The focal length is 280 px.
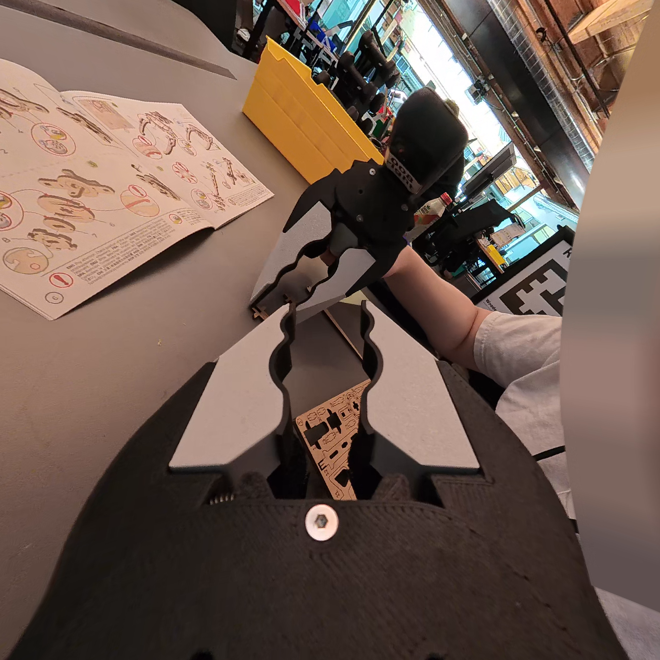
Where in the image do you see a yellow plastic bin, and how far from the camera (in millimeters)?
(303, 121), 442 millimeters

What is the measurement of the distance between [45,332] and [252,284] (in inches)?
5.53

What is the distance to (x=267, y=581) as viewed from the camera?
4.3cm

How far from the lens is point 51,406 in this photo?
0.384 feet

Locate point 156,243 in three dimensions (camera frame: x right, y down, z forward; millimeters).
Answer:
(-114, -57, 182)

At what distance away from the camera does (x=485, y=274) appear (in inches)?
184.13

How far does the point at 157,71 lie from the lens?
33.8cm

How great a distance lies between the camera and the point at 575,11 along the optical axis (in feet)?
13.121

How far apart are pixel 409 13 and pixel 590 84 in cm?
317.5

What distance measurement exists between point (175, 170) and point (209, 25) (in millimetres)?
942

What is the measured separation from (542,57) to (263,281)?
657.5cm

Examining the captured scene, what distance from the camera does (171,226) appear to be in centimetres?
19.6

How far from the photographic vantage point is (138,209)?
184 millimetres

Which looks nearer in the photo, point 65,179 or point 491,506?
point 491,506

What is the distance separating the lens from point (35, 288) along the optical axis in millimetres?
134

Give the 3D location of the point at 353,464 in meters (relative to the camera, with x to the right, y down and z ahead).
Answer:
(0.016, 0.093, 0.191)

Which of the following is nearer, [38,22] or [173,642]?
[173,642]
